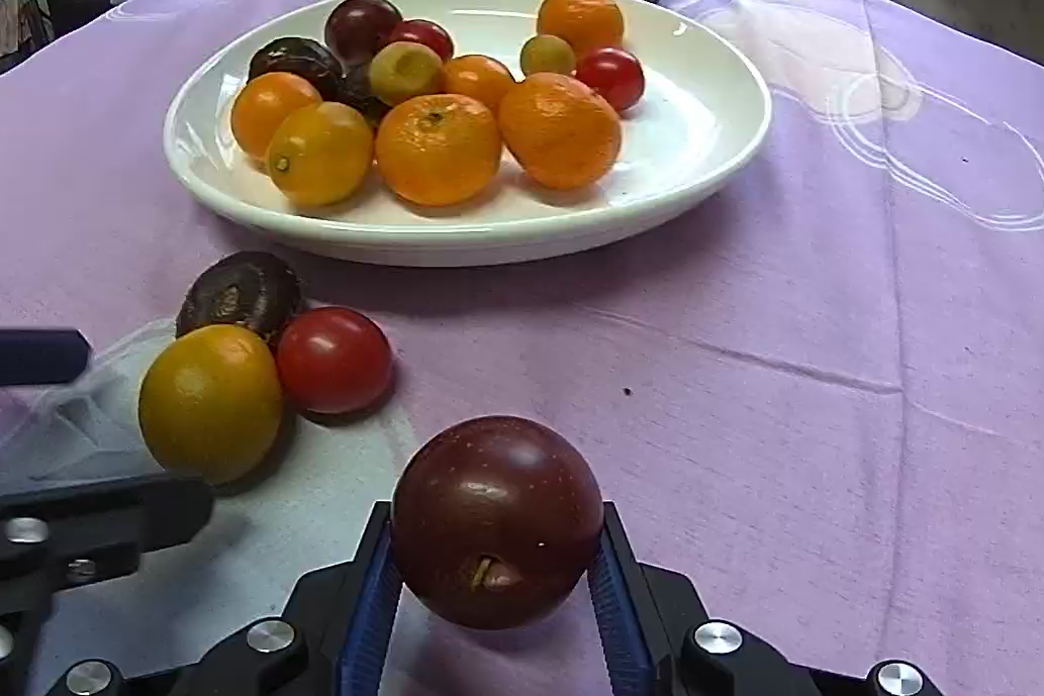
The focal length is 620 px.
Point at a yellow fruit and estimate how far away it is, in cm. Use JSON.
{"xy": [211, 403], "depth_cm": 13.4}
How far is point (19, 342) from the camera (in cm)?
14.2
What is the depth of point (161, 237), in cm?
22.0
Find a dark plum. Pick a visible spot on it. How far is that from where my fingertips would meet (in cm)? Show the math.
Where the fingertips would meet: at (501, 534), depth ≈ 12.9 cm
Dark plum: at (496, 521), depth ≈ 9.6 cm
Forward = object depth − fingertip depth = 9.6 − 12.9 = -3.3 cm
Right of the fingertips ≈ -0.1 cm
Down from the fingertips ≈ -1.2 cm
Straight-line distance = √(forward² + right² + down²) = √((-3.3)² + (-0.1)² + (-1.2)²) = 3.5 cm
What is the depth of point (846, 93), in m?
0.28
